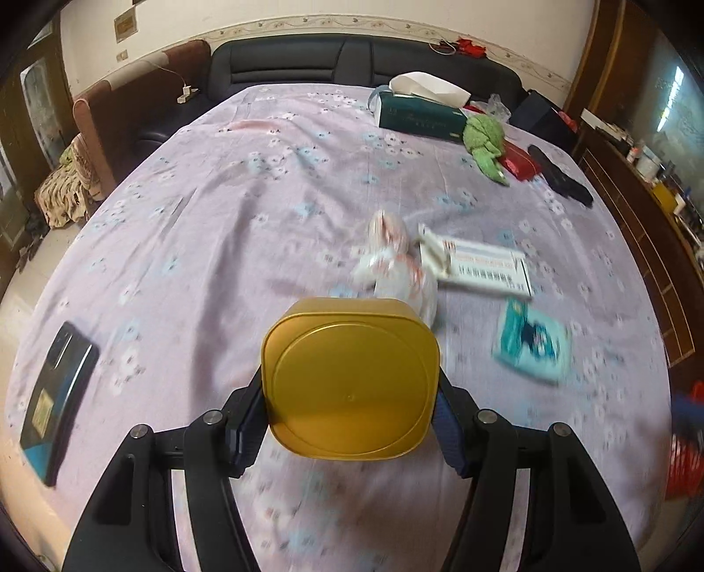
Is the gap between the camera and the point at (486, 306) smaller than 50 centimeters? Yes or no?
yes
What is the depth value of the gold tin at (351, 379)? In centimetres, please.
8.6 centimeters
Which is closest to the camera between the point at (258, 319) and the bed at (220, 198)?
the point at (258, 319)
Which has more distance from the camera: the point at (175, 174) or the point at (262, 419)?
the point at (175, 174)
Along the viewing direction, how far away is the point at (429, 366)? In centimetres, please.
8.8 centimeters
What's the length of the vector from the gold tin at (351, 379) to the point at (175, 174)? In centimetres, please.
37.2 centimeters
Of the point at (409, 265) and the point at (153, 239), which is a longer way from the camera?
the point at (153, 239)
